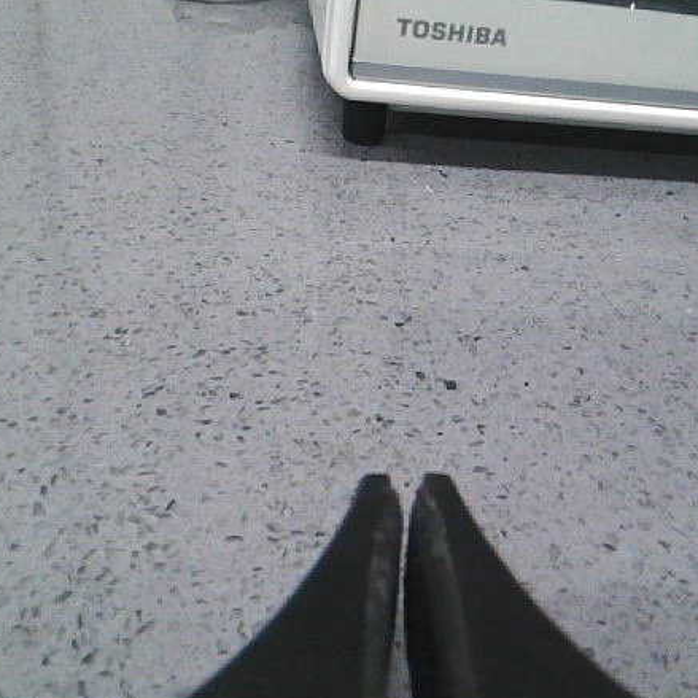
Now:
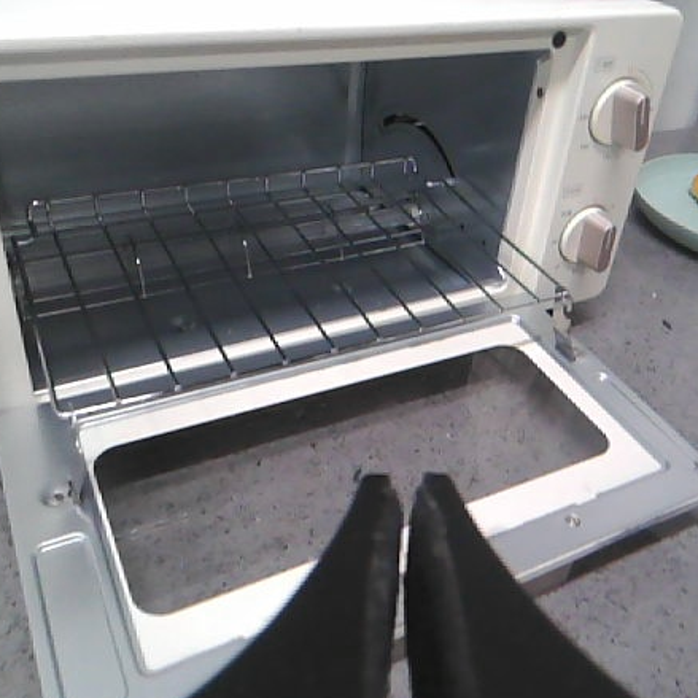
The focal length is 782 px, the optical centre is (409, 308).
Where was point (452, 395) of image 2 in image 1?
out of view
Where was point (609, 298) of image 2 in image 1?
out of view
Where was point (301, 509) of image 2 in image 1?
[674, 259]
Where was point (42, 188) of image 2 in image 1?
out of view
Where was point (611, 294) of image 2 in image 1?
out of view
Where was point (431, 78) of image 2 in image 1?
out of view
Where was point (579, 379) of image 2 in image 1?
out of view
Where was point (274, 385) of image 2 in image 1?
[669, 109]
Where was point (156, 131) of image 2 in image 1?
out of view
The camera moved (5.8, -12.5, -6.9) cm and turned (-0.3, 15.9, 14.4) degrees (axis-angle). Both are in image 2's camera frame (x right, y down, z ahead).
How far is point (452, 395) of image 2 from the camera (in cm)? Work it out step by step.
Match in image 1: out of view, so can't triangulate
Estimated depth ≈ 44.1 cm
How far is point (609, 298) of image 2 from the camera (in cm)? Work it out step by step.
Match in image 1: out of view, so can't triangulate
Estimated depth ≈ 55.2 cm
